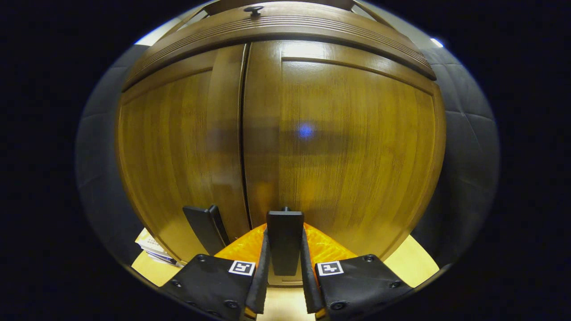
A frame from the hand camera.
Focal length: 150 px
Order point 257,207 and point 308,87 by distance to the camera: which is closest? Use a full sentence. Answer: Depth-wise, of point 257,207 and point 308,87, the nearer is point 308,87.
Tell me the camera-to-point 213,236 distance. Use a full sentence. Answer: From the viewpoint of this photo, point 213,236 is 12.8cm away.
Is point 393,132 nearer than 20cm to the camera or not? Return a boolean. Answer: true
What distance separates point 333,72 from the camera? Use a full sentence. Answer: In this image, the depth of point 333,72 is roughly 9.8cm.
